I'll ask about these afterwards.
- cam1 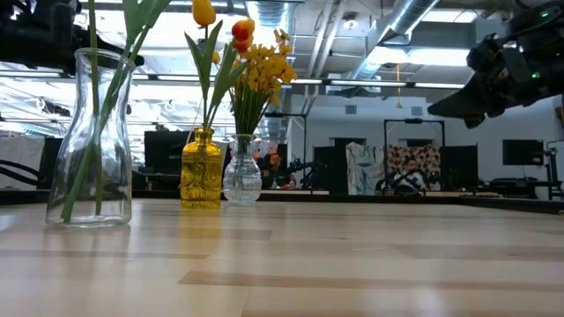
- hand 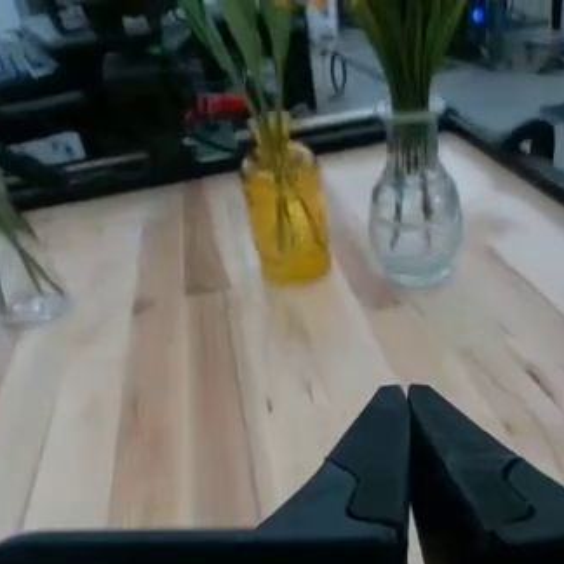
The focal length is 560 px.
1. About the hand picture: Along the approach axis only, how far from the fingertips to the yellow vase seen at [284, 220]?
The yellow vase seen at [284, 220] is 34 cm ahead.
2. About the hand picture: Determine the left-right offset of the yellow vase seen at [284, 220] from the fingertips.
Around 6 cm to the left.
